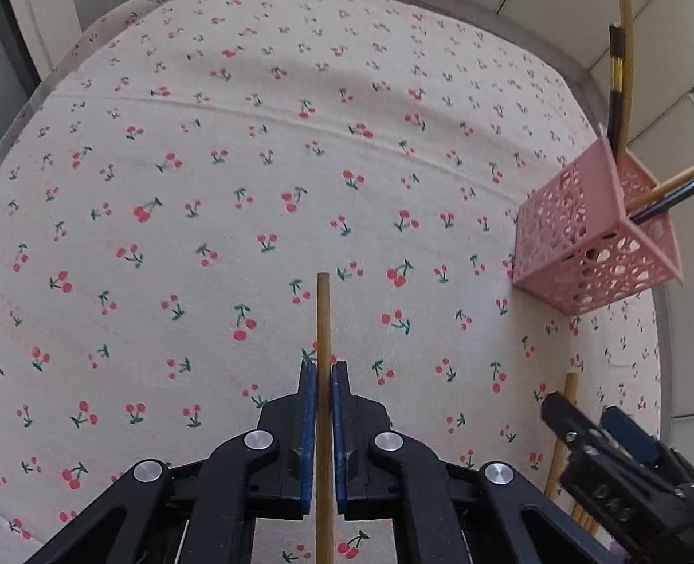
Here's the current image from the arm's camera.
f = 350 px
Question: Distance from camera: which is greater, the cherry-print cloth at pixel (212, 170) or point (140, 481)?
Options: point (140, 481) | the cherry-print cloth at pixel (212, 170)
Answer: the cherry-print cloth at pixel (212, 170)

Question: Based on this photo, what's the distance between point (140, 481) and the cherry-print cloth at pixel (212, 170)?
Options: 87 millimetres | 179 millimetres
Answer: 179 millimetres

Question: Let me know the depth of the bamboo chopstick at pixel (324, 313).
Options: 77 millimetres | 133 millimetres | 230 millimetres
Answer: 133 millimetres

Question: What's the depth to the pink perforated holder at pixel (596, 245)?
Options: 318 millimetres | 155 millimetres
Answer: 155 millimetres

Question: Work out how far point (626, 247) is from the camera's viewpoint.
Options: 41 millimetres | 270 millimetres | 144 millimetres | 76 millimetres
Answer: 144 millimetres

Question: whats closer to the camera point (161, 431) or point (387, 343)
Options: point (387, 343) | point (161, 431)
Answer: point (161, 431)

